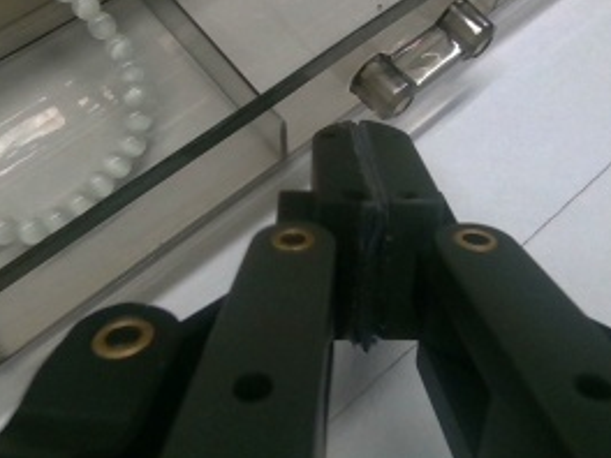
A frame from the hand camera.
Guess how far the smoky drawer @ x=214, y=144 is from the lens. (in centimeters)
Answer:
9.0 centimetres
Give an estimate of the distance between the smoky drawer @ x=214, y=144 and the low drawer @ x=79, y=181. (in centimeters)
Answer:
4.4 centimetres
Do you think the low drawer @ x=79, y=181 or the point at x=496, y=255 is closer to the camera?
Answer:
The point at x=496, y=255
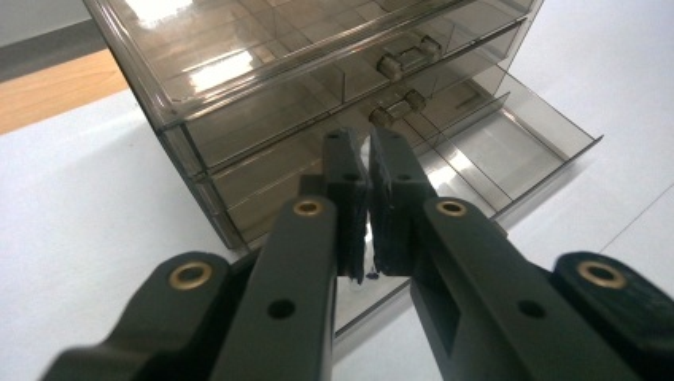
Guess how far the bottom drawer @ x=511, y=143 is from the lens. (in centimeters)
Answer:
25.2 centimetres
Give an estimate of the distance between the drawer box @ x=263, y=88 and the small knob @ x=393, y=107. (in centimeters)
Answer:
8.6 centimetres
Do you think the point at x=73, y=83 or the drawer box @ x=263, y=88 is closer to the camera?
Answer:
The drawer box @ x=263, y=88
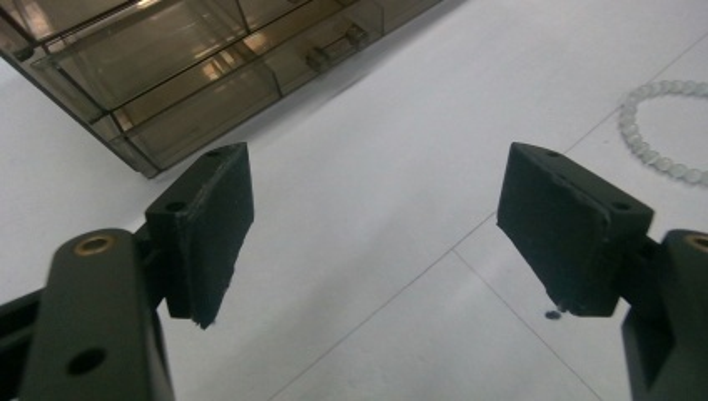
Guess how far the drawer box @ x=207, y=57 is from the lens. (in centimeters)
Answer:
16.2 centimetres
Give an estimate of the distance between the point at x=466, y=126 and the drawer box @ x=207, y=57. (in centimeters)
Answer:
12.6 centimetres
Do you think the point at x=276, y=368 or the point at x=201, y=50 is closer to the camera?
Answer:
The point at x=276, y=368
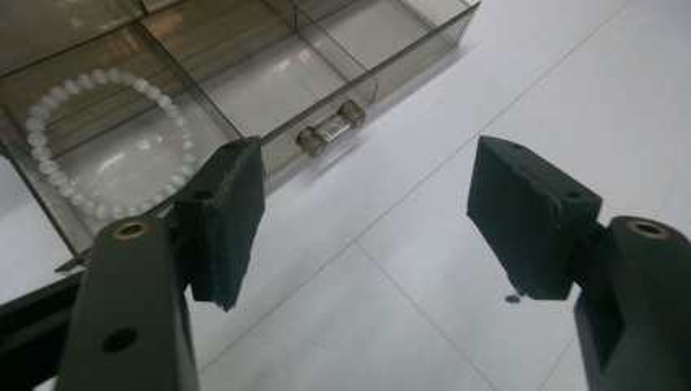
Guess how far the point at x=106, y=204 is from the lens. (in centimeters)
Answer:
15.3 centimetres
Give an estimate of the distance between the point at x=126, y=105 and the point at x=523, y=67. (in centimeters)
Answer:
22.3 centimetres
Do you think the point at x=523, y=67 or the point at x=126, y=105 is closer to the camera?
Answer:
The point at x=126, y=105
